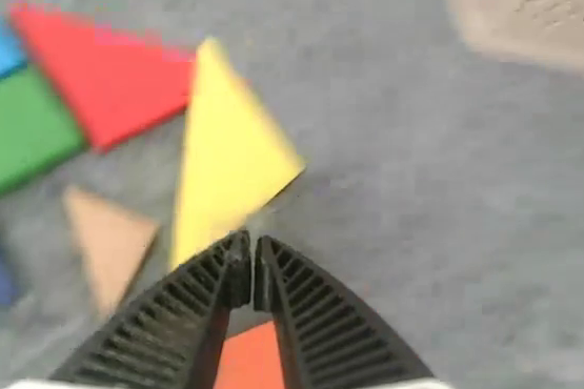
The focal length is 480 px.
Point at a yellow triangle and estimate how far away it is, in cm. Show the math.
Location: (239, 158)
Opposite edges: (183, 152), (303, 167)
Span in the image = √((303 - 183)² + (167 - 152)²) = 121 px
True span ≈ 5.0 cm
Depth = focal length · true span / span in the image = 480 · 5.0 / 121 = 19.8 cm
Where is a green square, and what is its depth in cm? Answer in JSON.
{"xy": [9, 130], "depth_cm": 16.4}
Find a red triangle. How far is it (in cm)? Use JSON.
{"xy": [124, 83], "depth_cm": 18.4}
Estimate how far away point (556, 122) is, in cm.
25.8
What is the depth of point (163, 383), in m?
0.08
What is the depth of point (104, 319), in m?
0.16
